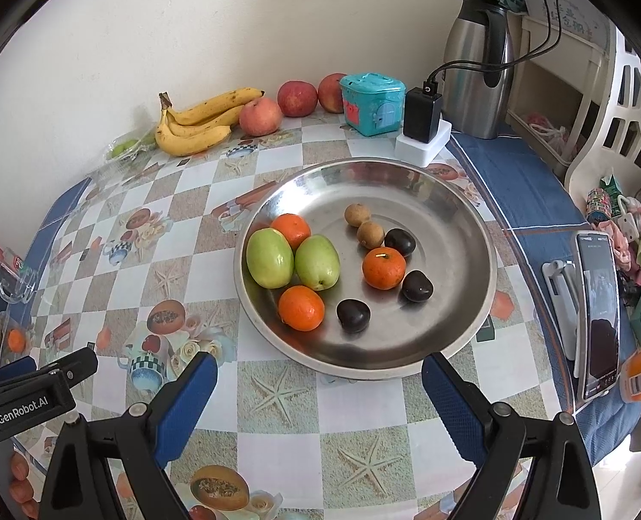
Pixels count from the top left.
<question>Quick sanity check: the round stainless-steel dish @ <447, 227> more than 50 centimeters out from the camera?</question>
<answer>no</answer>
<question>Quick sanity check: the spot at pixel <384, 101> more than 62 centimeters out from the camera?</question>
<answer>no</answer>
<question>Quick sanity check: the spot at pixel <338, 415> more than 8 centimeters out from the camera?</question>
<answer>yes</answer>
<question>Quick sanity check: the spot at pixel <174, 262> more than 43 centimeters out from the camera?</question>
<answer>no</answer>
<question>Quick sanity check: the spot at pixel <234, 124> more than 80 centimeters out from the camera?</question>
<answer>no</answer>
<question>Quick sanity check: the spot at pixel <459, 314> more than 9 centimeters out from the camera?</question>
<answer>yes</answer>
